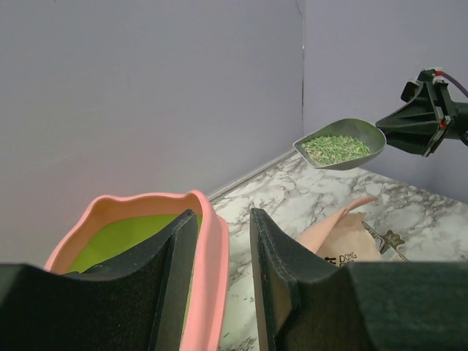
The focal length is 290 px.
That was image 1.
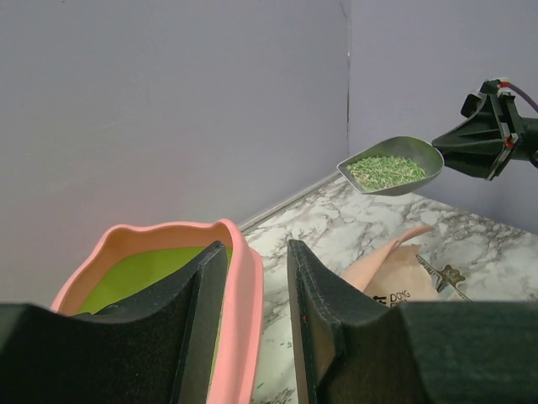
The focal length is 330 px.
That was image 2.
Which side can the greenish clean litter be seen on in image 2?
right

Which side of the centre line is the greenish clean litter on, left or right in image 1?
right

